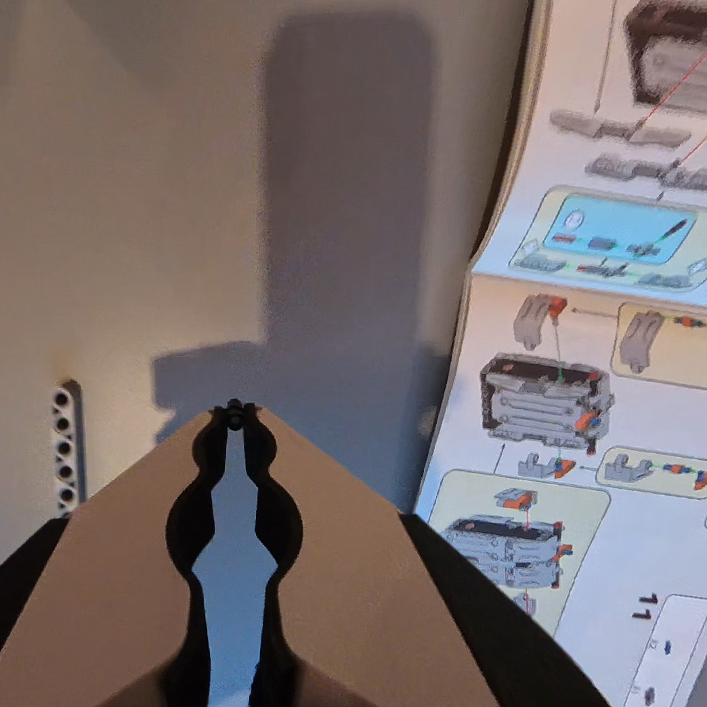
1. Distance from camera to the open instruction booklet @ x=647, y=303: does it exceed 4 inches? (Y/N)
Y
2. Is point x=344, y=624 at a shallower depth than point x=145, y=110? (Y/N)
Y
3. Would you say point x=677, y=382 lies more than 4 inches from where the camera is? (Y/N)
Y
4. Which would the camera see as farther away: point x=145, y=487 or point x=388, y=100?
Point x=388, y=100
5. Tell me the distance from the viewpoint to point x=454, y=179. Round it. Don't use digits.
Seven inches
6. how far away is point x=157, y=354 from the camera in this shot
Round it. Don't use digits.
Seven inches
